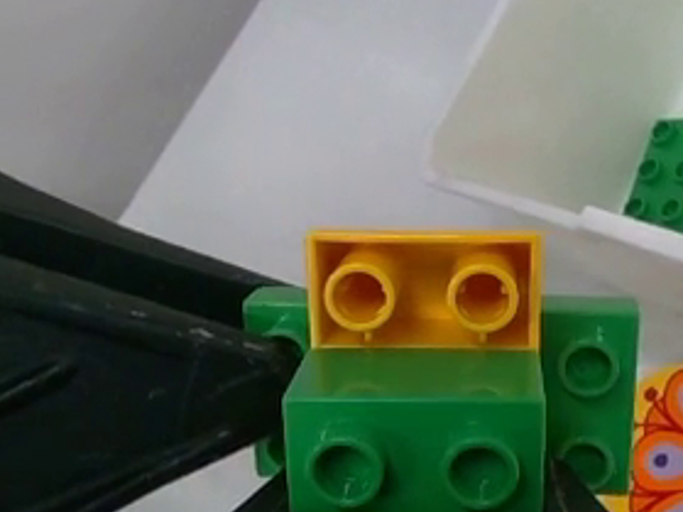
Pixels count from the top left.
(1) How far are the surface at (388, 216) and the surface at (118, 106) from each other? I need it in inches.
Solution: As the crow flies, the surface at (388, 216) to the surface at (118, 106) is 12.5 inches.
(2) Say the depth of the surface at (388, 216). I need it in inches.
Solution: The distance from the camera to the surface at (388, 216) comes out to 18.7 inches.
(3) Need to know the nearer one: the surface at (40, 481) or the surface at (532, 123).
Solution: Weighing the surface at (40, 481) against the surface at (532, 123) for camera distance, the nearer is the surface at (40, 481).
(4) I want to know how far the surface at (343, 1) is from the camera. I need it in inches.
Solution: The distance between the lens and the surface at (343, 1) is 23.1 inches.
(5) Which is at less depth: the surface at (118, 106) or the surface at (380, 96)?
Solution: Measured from the camera, the closer of the surface at (118, 106) and the surface at (380, 96) is the surface at (380, 96).
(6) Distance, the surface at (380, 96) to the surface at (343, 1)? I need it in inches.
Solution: The straight-line distance between the surface at (380, 96) and the surface at (343, 1) is 3.8 inches.
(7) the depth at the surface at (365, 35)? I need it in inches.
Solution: The camera is separated from the surface at (365, 35) by 21.9 inches.
